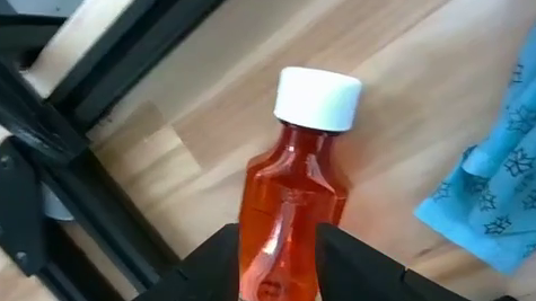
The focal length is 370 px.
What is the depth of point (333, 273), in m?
0.088
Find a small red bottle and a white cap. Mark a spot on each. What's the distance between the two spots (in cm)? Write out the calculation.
Small red bottle: pixel (296, 186), depth ≈ 14.1 cm
White cap: pixel (318, 94), depth ≈ 12.8 cm
Gap in the image plane ≈ 3.3 cm
Depth gap = 14.1 − 12.8 = 1.3 cm
Straight-line distance = √(gap in the image plane² + depth gap²) = √(3.3² + 1.3²) = 3.5 cm
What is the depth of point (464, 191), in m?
0.143
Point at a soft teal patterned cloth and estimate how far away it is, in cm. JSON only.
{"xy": [521, 189], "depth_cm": 12.6}
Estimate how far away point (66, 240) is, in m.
0.220
